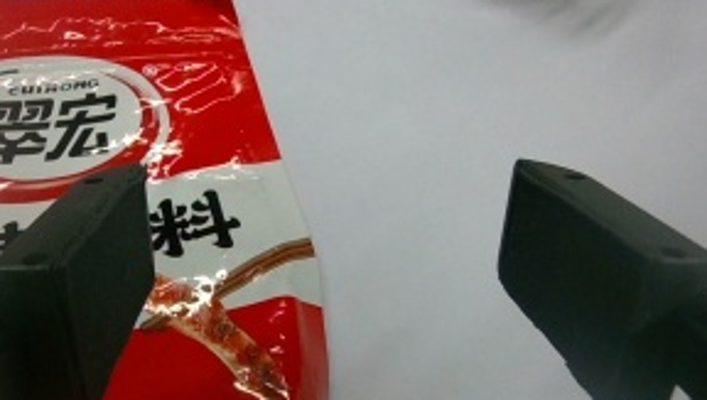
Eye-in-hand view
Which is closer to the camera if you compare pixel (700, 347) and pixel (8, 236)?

Pixel (700, 347) is closer.

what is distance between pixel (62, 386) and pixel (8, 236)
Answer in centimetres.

It comes to 9.4 cm.

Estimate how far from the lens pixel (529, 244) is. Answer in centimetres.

10.3 cm, roughly.

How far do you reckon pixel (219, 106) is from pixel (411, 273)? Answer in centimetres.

Roughly 9.1 cm.

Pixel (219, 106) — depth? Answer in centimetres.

That's 19.2 cm.

